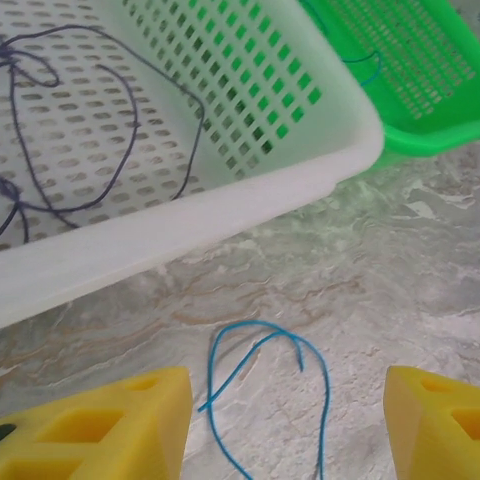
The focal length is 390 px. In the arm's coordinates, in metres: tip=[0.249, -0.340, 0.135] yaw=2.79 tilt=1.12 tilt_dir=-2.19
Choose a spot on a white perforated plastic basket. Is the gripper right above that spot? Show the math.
White perforated plastic basket: at (293, 127)
Where the gripper would land: (163, 445)
Offset right in the image ≈ 0.026 m
Offset up in the image ≈ 0.152 m
Image right, in the arm's axes = (cos(yaw), sin(yaw)) = (cos(2.79), sin(2.79)) = (-0.939, 0.344)
Image up, in the arm's axes = (-sin(yaw), cos(yaw)) = (-0.344, -0.939)
Move = offset right * image right + offset up * image up = 0.026 * (-0.939, 0.344) + 0.152 * (-0.344, -0.939) = (-0.077, -0.134) m
Goal = tip + move = (0.249, -0.340) + (-0.077, -0.134) = (0.172, -0.474) m
Distance to move = sqrt((-0.077)^2 + (-0.134)^2) = 0.155 m
Lined up (within 0.02 m)? 0.155 >= 0.02, so no
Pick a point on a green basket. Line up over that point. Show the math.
Green basket: at (440, 92)
Where the gripper would land: (163, 445)
Offset right in the image ≈ 0.208 m
Offset up in the image ≈ 0.329 m
Image right, in the arm's axes = (cos(yaw), sin(yaw)) = (cos(2.79), sin(2.79)) = (-0.939, 0.344)
Image up, in the arm's axes = (-sin(yaw), cos(yaw)) = (-0.344, -0.939)
Move = offset right * image right + offset up * image up = 0.208 * (-0.939, 0.344) + 0.329 * (-0.344, -0.939) = (-0.308, -0.237) m
Goal = tip + move = (0.249, -0.340) + (-0.308, -0.237) = (-0.059, -0.577) m
Distance to move = sqrt((-0.308)^2 + (-0.237)^2) = 0.389 m
Already lined up (within 0.02 m)? 0.389 >= 0.02, so no
